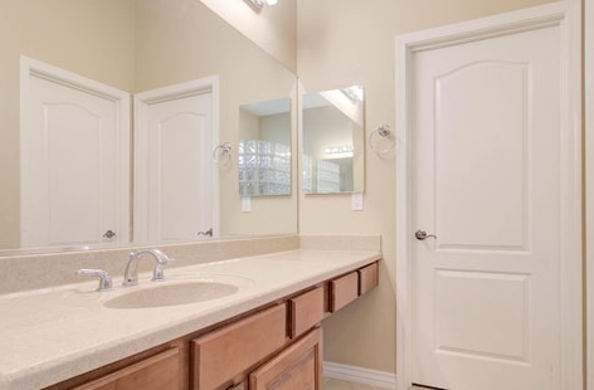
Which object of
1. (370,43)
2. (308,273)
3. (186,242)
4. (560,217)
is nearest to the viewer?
(308,273)

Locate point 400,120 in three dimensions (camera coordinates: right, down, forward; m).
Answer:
(0.58, -0.41, 2.11)

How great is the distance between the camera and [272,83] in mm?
2251

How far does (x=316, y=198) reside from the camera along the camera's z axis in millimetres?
2344

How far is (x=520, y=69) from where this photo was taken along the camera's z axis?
77.3 inches

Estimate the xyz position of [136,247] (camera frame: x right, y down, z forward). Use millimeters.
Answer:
(-587, 194, 1315)

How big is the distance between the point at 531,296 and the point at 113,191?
2.01m

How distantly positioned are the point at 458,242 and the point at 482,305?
0.36m

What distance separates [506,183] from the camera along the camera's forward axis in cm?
194

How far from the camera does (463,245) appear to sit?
2016 millimetres

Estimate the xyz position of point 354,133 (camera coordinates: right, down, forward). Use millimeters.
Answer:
(341, -358, 2238)

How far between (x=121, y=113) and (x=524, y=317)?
211cm

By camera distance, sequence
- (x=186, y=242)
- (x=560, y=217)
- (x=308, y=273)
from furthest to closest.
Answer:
(x=560, y=217), (x=186, y=242), (x=308, y=273)

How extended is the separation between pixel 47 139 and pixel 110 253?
1.31 feet

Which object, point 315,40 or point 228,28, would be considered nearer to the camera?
point 228,28

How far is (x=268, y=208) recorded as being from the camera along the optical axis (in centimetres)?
215

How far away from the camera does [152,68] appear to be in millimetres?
1442

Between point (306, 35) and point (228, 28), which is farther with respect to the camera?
point (306, 35)

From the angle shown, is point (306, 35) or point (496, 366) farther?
point (306, 35)

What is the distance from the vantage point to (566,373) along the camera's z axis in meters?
1.72

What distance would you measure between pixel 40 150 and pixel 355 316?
1.78m

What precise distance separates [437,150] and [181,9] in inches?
57.8

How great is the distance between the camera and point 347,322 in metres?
2.18
